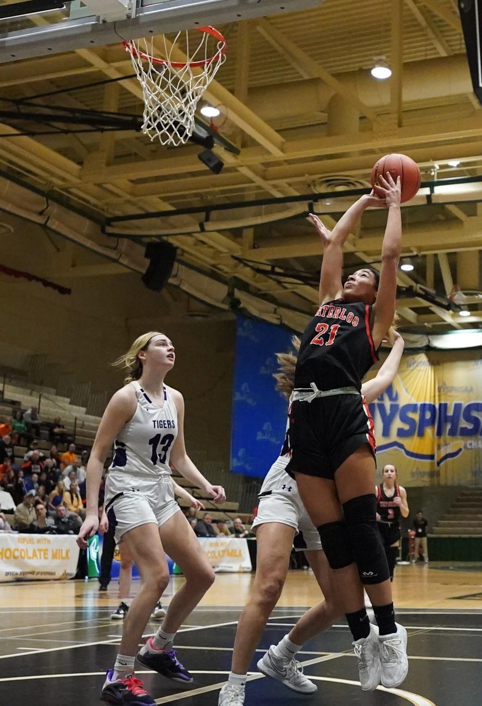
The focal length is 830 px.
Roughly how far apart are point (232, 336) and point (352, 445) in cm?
2612

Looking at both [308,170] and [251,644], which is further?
[308,170]

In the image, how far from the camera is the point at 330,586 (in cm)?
431

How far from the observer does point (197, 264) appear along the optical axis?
74.3 ft

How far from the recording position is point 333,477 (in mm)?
3713

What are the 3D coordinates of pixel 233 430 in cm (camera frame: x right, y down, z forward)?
(-20, 213, 2264)

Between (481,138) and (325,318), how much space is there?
480 inches

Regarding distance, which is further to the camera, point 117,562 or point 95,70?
point 117,562

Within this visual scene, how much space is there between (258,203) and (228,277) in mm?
7012

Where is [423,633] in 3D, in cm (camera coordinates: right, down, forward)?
(148, 229, 674)

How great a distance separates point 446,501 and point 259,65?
19048 mm

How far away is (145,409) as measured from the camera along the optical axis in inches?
184

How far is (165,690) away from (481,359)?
2531 centimetres

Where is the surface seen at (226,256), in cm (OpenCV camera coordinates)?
(-38, -250, 2147)

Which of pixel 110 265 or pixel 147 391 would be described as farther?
pixel 110 265

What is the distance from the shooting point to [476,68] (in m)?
7.39

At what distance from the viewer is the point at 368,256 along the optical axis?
21266 millimetres

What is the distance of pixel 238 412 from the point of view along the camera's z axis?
2278cm

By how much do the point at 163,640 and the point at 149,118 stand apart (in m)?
6.53

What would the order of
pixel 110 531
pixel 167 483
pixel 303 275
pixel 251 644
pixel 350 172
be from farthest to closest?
pixel 303 275 → pixel 350 172 → pixel 110 531 → pixel 167 483 → pixel 251 644

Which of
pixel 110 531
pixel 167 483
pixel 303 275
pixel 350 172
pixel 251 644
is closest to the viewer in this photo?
pixel 251 644

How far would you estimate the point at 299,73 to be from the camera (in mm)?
15031

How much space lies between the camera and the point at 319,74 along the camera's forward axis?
512 inches
